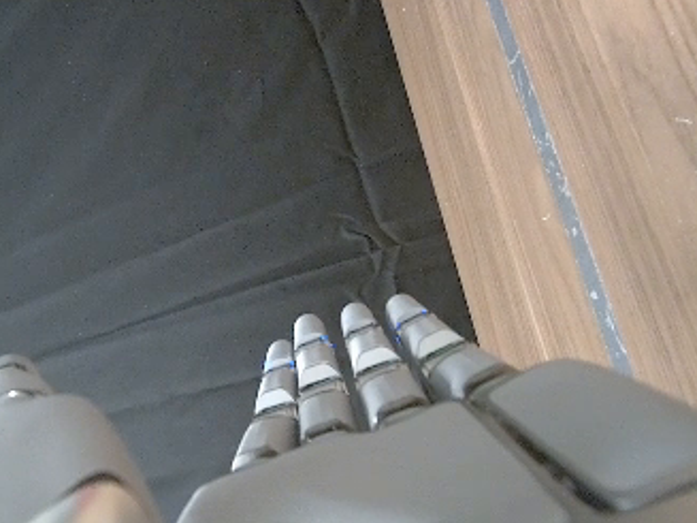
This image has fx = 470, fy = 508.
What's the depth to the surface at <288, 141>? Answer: That's 656 mm.
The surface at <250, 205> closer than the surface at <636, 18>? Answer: No
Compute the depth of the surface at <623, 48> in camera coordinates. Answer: The depth is 254 mm.
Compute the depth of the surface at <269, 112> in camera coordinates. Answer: Around 672 mm.
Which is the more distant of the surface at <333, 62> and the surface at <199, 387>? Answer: My answer is the surface at <333, 62>.
